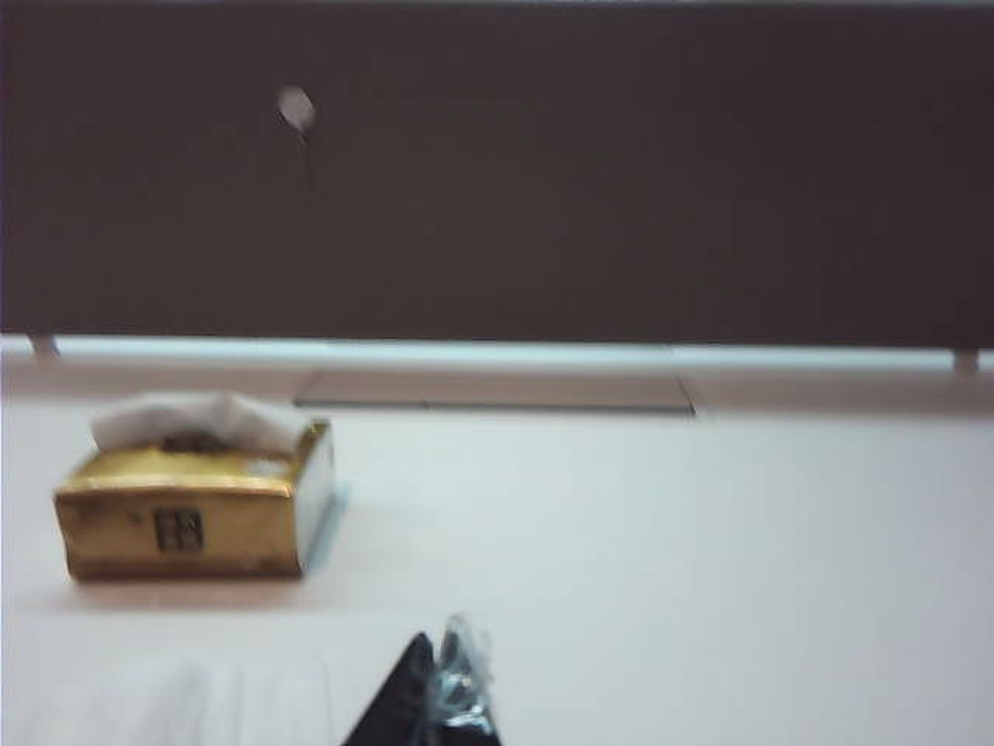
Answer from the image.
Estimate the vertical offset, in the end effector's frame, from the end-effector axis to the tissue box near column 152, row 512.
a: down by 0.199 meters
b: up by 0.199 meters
a
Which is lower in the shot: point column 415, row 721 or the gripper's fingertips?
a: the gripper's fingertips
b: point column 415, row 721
b
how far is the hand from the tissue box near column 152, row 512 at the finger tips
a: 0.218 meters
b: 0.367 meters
b
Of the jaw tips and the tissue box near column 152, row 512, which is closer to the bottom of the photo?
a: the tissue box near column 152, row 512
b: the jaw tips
b
